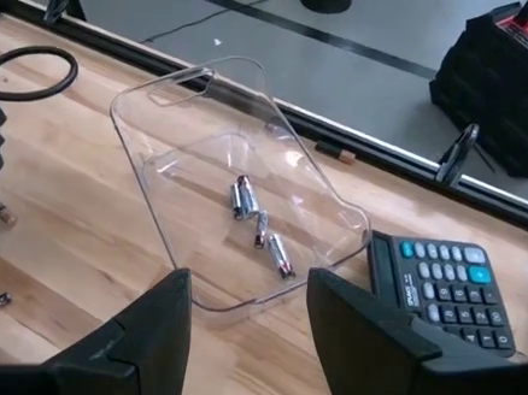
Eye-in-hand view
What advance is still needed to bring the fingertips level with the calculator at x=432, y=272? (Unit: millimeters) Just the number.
260

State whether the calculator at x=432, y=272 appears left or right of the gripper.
right

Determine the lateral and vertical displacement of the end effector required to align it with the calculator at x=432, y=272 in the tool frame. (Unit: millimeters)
right 212, down 139

